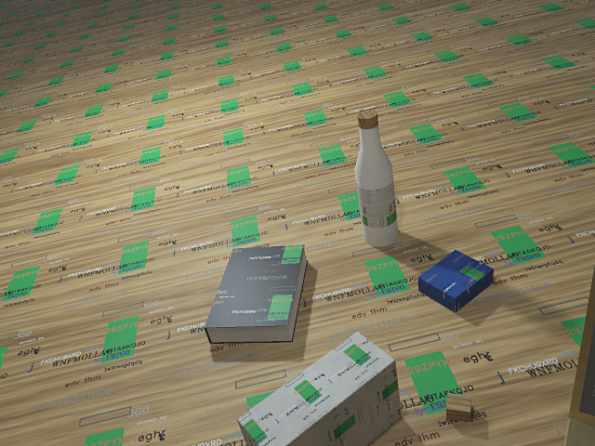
How far back from the lens is the block at pixel [458, 407]?
Answer: Somewhere near 64 centimetres.
depth from camera for the book at pixel [258, 295]
Answer: Looks like 84 centimetres.
I need to know: is the bottle at pixel [375, 185] nearer the camera than the spot at pixel [477, 351] is? True or false?
Answer: false
Work out which of the spot at pixel [238, 131] and the box at pixel [456, 281] is closer to the camera.
Answer: The box at pixel [456, 281], it seems.
Depth order question: does the spot at pixel [354, 307] come after the spot at pixel [432, 110] going away from the camera? True or false?
Answer: false
What's the depth to the spot at pixel [328, 6]?
Answer: 229 centimetres from the camera.
